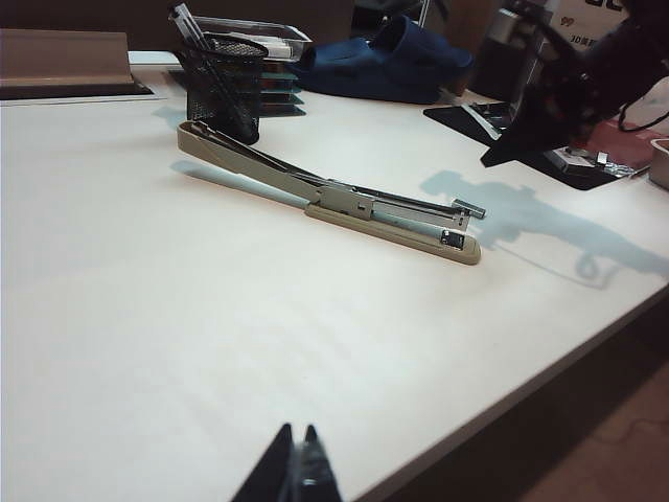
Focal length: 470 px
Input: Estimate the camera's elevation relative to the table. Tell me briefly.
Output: It's 22.0 cm up.
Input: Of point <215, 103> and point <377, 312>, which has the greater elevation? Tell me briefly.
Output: Point <215, 103> is higher.
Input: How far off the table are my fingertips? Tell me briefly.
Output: I'd estimate 13.5 cm.
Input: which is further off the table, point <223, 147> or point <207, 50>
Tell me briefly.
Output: Point <207, 50> is higher.
